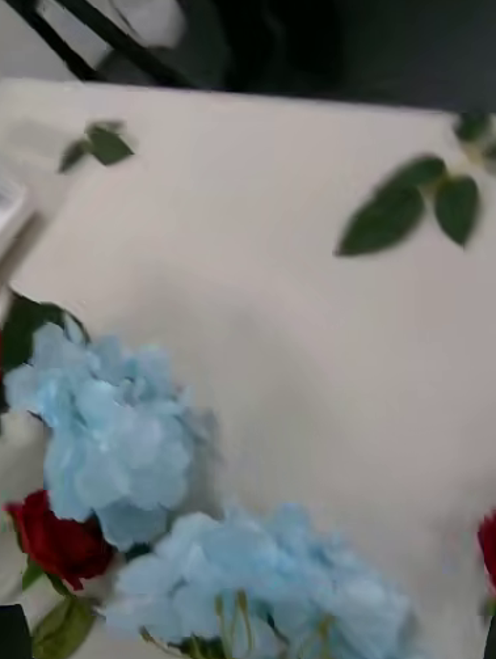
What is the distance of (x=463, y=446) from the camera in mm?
310

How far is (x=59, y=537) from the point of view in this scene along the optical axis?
360 mm

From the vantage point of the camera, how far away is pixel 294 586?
23.6 cm

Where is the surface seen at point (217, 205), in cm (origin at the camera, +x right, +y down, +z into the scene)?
(-3.0, -12.2, 51.5)

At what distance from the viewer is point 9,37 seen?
2.123 meters

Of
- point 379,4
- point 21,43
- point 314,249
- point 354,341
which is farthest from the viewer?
point 21,43

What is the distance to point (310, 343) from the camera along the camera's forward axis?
15.53 inches

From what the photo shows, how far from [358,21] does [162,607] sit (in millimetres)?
1869

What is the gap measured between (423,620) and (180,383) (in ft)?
0.835

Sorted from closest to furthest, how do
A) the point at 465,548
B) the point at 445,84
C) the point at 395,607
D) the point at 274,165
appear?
1. the point at 395,607
2. the point at 465,548
3. the point at 274,165
4. the point at 445,84

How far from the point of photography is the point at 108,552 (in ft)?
1.243

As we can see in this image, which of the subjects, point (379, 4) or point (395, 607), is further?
point (379, 4)

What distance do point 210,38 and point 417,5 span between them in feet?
2.755

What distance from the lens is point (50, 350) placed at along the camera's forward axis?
1.079 ft

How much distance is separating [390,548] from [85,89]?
0.740 meters

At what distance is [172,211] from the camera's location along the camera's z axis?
0.546m

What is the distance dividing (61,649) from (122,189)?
47.1 centimetres

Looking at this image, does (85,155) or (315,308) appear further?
(85,155)

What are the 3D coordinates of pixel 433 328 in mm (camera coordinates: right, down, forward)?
(126, -1, 351)

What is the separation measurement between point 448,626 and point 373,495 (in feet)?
0.272

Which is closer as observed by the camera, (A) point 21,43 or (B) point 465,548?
(B) point 465,548

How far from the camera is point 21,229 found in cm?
68.0

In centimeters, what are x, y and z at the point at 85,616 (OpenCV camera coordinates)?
(-12.7, 22.5, 38.5)
